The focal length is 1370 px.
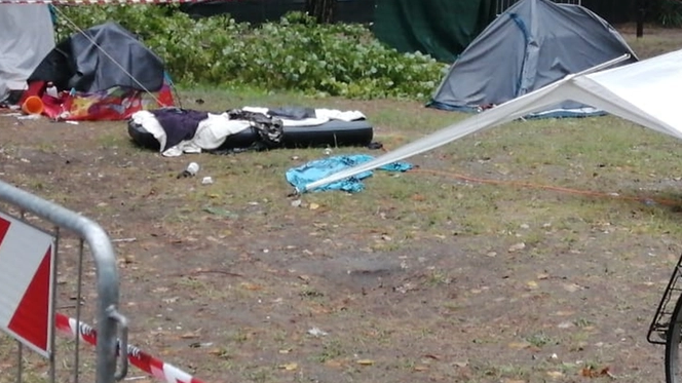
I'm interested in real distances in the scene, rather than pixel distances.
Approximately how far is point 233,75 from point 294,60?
739mm

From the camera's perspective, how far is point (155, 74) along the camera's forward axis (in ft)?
45.1

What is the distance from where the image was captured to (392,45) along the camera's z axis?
19.9 m

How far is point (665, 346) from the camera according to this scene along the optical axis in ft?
18.2

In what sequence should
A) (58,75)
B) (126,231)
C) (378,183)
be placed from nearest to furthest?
1. (126,231)
2. (378,183)
3. (58,75)

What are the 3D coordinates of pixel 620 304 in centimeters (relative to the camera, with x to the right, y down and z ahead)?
(140, 56, 684)

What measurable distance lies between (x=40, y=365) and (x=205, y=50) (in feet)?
36.8

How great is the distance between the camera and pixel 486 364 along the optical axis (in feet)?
19.4

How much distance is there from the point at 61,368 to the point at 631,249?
3897 millimetres

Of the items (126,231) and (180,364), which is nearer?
(180,364)

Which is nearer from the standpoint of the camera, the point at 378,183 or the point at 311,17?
the point at 378,183

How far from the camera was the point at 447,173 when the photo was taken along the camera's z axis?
10431mm

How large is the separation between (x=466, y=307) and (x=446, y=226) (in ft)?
5.85

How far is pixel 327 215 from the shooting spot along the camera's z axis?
8859mm

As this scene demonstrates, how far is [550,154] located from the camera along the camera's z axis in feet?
37.4

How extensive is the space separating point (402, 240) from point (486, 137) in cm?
434

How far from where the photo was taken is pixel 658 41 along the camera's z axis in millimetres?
23844

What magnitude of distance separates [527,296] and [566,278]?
43 cm

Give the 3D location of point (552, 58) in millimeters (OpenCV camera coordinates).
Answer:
(2320, -1466, 14911)

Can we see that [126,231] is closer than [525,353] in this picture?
No

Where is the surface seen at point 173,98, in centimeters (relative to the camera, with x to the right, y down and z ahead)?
(-169, -94, 1373)

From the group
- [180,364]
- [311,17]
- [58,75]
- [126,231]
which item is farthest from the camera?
[311,17]

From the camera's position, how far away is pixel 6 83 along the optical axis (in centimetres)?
1443
